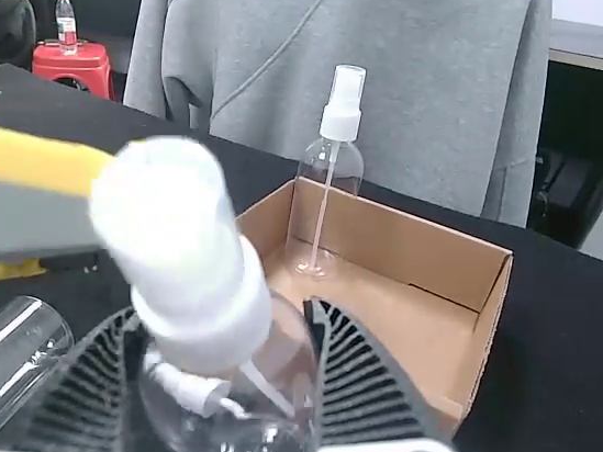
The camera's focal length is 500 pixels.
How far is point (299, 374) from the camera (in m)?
0.11
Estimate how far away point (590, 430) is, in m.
0.26
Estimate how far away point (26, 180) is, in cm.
8.1
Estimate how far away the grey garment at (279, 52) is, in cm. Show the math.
Actual size: about 48.9 cm
Opposite edges: (137, 27), (543, 100)
Size in the image = sqrt((543 - 137)^2 + (100 - 27)^2) = 413 px
Distance from the camera = focal length * actual size / size in the image = 500 * 48.9 / 413 = 59.2 cm
